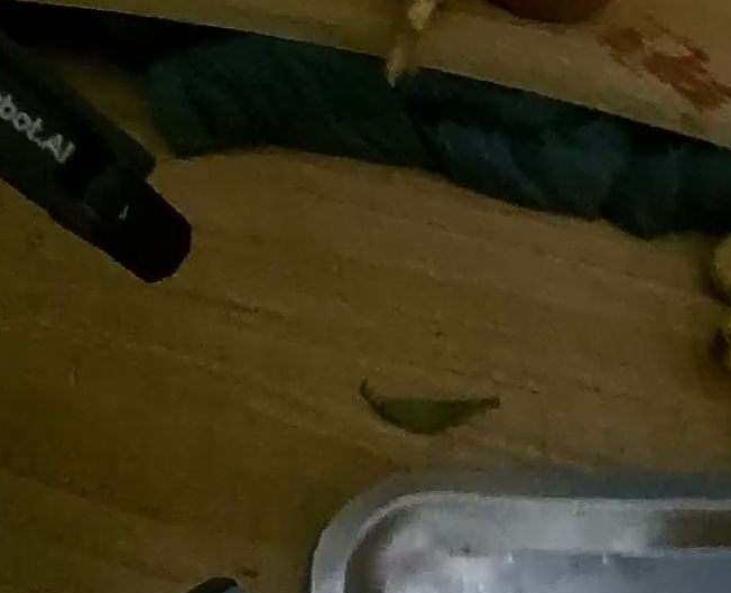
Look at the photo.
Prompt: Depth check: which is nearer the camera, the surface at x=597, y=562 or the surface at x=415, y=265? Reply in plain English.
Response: The surface at x=597, y=562, by the look of it.

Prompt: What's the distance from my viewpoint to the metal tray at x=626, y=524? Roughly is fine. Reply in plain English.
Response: Close to 25 centimeters.

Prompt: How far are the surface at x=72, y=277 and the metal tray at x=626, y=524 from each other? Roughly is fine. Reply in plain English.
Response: About 22 centimeters, straight-line.

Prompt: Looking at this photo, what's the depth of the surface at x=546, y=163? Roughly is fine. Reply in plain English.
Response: Approximately 35 centimeters.

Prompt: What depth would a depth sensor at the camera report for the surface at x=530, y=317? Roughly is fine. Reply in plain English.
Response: Estimated at 32 centimeters.

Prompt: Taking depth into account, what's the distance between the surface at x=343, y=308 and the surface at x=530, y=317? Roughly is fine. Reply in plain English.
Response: It comes to 7 centimeters.

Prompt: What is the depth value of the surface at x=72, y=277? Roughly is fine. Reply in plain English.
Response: Estimated at 32 centimeters.

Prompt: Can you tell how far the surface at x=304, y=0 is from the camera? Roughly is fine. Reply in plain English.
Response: About 34 centimeters.

